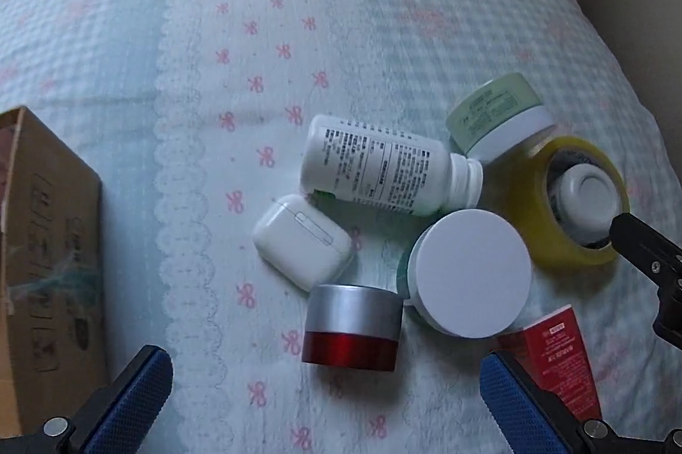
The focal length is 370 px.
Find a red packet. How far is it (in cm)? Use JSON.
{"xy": [550, 348], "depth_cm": 18.3}
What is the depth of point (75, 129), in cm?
22.9
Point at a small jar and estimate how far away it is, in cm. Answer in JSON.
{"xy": [351, 326], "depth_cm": 17.6}
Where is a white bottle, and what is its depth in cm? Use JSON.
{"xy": [362, 163], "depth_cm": 19.4}
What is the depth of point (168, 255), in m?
0.220
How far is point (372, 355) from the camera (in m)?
0.175
